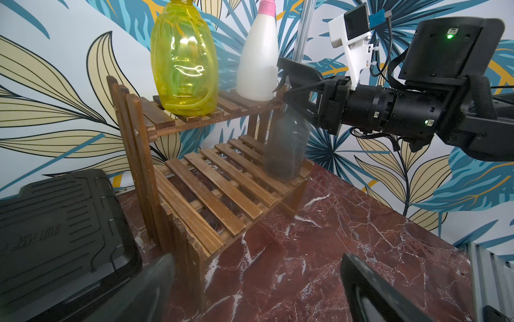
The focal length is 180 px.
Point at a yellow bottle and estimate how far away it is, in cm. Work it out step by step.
Pixel: (182, 51)
Endpoints: (151, 61), (216, 54)
Apparent size = sqrt((216 - 151)^2 + (61 - 54)^2) = 65 px
Actual size: about 7.8 cm
Distance = focal length * actual size / apparent size = 180 * 7.8 / 65 = 21.6 cm
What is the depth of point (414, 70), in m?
0.214
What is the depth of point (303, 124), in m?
0.326
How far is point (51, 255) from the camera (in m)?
0.263
